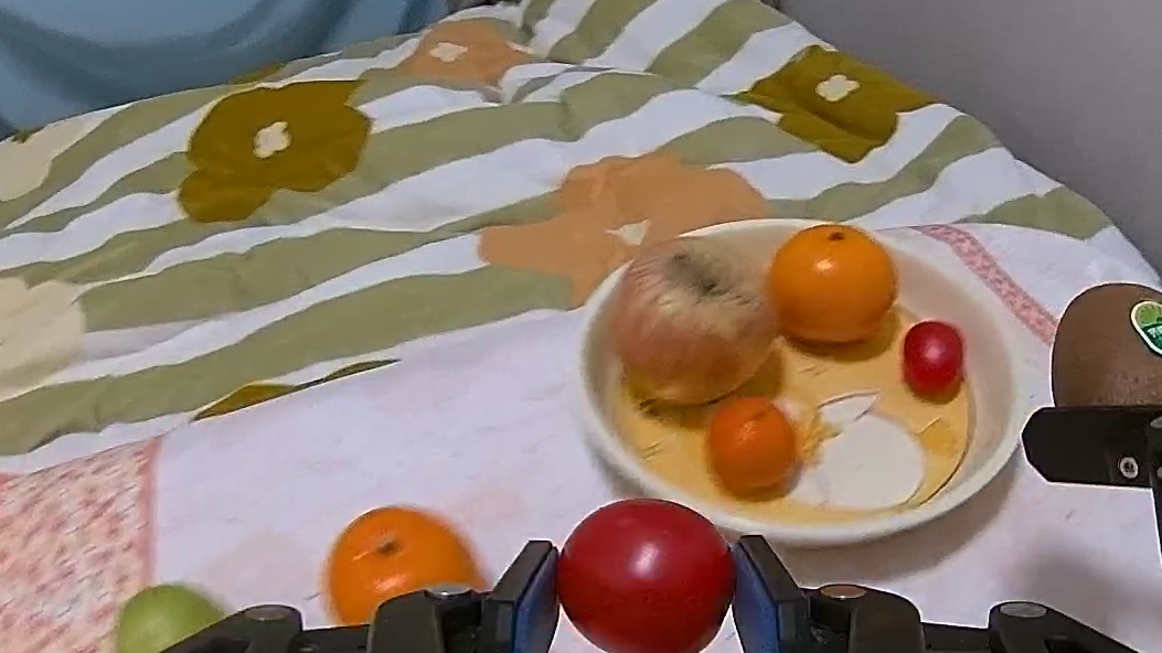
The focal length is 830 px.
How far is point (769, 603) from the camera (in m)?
0.117
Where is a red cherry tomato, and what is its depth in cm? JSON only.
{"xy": [646, 570], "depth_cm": 13.6}
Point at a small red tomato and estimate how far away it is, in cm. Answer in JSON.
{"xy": [934, 351], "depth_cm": 35.6}
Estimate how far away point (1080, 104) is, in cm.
95.4
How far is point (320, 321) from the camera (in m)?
0.707
